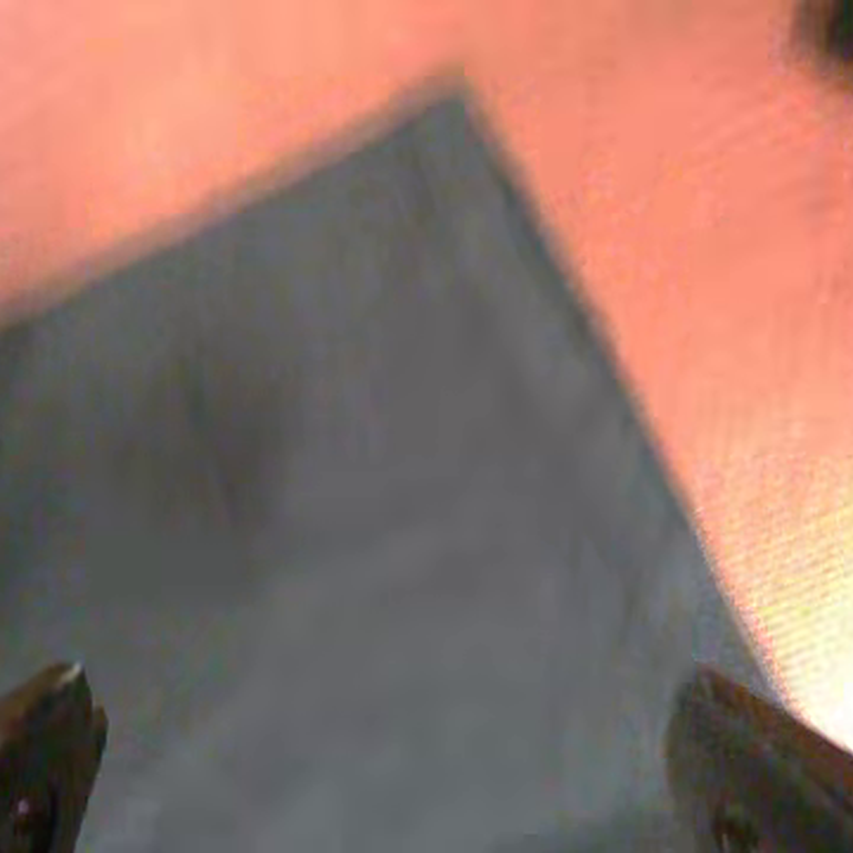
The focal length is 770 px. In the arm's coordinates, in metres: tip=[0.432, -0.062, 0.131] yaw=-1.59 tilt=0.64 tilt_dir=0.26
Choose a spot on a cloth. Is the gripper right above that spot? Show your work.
Cloth: at (294, 475)
Spot straight below the gripper: (476, 625)
Offset right in the image ≈ -0.058 m
Offset up in the image ≈ 0.046 m
Image right, in the arm's axes = (cos(yaw), sin(yaw)) = (cos(-1.59), sin(-1.59)) = (-0.019, -1.000)
Image up, in the arm's axes = (-sin(yaw), cos(yaw)) = (1.000, -0.019)
Move = offset right × image right + offset up × image up = -0.058 × (-0.019, -1.000) + 0.046 × (1.000, -0.019) = (0.047, 0.057) m
Target = tip + move = (0.432, -0.062) + (0.047, 0.057) = (0.479, -0.005) m
Distance to move = √(0.047² + 0.057²) = 0.074 m
Lined up (within 0.02 m)? 0.074 ≥ 0.02, so no
